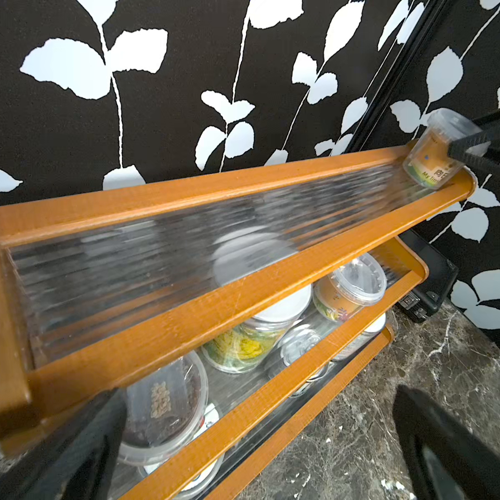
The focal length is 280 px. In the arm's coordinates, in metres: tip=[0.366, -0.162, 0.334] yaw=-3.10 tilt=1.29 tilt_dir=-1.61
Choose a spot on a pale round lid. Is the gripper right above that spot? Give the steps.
Pale round lid: pixel (290, 306)
Going straight down, the gripper lands at: (195, 482)
Gap right in the image ≈ 0.043 m
Gap up in the image ≈ 0.087 m
Image right, in the arm's axes = (cos(yaw), sin(yaw)) = (cos(-3.10), sin(-3.10)) = (-0.999, -0.042)
Image up, in the arm's axes = (-sin(yaw), cos(yaw)) = (0.042, -0.999)
Move = gap right * image right + gap up * image up = 0.043 * (-0.999, -0.042) + 0.087 * (0.042, -0.999) = (-0.039, -0.089) m
New position = tip + move = (0.366, -0.162) + (-0.039, -0.089) = (0.327, -0.251) m
Length of the move = sqrt((-0.039)^2 + (-0.089)^2) = 0.097 m
Lined up (within 0.02 m)? 0.097 >= 0.02, so no
